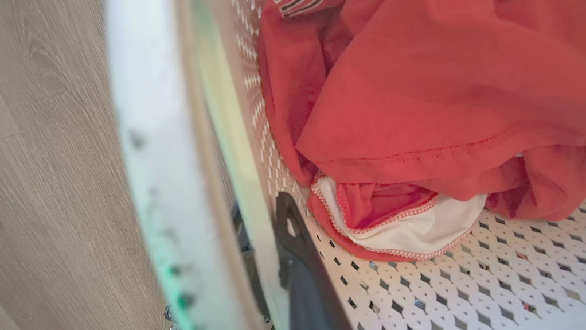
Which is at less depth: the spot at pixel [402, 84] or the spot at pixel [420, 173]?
The spot at pixel [402, 84]
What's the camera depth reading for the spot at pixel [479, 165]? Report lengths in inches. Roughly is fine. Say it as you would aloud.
Six inches
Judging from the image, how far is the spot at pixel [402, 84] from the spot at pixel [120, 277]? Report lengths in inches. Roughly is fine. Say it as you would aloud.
Nineteen inches
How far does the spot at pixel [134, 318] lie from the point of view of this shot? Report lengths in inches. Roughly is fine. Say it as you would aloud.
Eighteen inches
